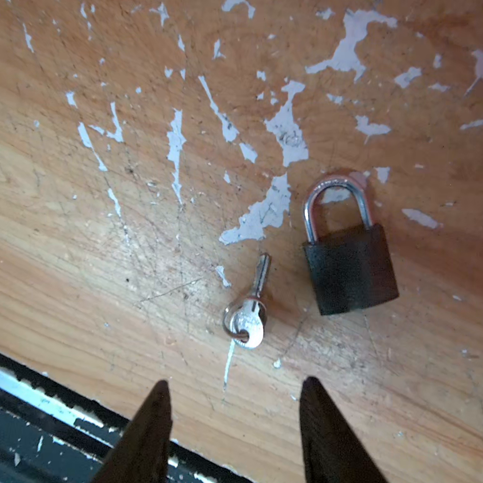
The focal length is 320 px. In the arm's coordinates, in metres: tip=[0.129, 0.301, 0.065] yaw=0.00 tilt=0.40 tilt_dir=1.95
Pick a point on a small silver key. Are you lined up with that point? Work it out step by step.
Small silver key: pixel (244, 313)
Where the gripper would land: (251, 323)
Error right in the image ≈ -0.003 m
Error up in the image ≈ 0.004 m
Image right, in the arm's axes = (cos(yaw), sin(yaw)) = (cos(0.00), sin(0.00)) = (1.000, 0.000)
Image up, in the arm's axes = (-sin(yaw), cos(yaw)) = (0.000, 1.000)
Move = error right * image right + error up * image up = -0.003 * (1.000, 0.000) + 0.004 * (0.000, 1.000) = (-0.003, 0.004) m
New position = tip + move = (0.129, 0.301) + (-0.003, 0.004) = (0.126, 0.305) m
Length of the move = sqrt((-0.003)^2 + 0.004^2) = 0.005 m
Lined up (within 0.02 m)? 0.005 < 0.02, so yes
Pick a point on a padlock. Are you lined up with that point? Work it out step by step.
Padlock: pixel (354, 282)
Where the gripper would land: (251, 323)
Error right in the image ≈ 0.041 m
Error up in the image ≈ 0.022 m
Image right, in the arm's axes = (cos(yaw), sin(yaw)) = (cos(0.00), sin(0.00)) = (1.000, 0.000)
Image up, in the arm's axes = (-sin(yaw), cos(yaw)) = (0.000, 1.000)
Move = error right * image right + error up * image up = 0.041 * (1.000, 0.000) + 0.022 * (0.000, 1.000) = (0.041, 0.022) m
New position = tip + move = (0.129, 0.301) + (0.041, 0.022) = (0.170, 0.323) m
Length of the move = sqrt(0.041^2 + 0.022^2) = 0.047 m
Lined up (within 0.02 m)? 0.047 >= 0.02, so no
